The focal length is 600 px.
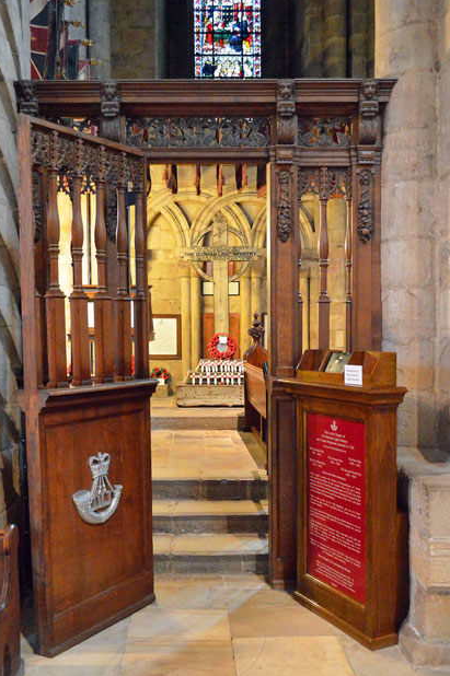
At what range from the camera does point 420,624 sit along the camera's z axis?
2.80 metres

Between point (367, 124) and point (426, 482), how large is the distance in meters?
2.02

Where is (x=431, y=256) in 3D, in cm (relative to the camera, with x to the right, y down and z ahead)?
(116, -46, 338)

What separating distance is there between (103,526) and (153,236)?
722 cm

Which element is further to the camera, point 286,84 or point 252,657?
point 286,84

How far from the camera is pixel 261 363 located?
246 inches

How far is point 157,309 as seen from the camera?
9.81m

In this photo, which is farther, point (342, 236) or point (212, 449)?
point (342, 236)

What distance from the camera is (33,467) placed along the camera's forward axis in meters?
2.77

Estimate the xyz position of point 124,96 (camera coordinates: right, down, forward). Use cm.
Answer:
(-57, -137, 338)

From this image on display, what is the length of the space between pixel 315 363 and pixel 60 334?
1396 millimetres

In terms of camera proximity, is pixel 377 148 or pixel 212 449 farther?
pixel 212 449

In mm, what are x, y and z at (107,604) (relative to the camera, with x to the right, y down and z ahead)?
(-613, 1394, 3086)

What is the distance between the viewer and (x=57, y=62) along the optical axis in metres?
4.84

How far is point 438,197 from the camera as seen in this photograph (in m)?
3.35

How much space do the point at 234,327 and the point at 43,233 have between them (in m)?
6.71

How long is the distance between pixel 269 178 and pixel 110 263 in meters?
1.06

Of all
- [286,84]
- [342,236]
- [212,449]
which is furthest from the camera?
[342,236]

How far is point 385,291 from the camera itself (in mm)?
3502

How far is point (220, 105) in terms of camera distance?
3449 millimetres

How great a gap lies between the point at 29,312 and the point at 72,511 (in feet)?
3.33

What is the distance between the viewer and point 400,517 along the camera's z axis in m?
2.94

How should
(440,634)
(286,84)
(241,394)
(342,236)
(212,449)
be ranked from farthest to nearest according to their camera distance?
(342,236)
(241,394)
(212,449)
(286,84)
(440,634)
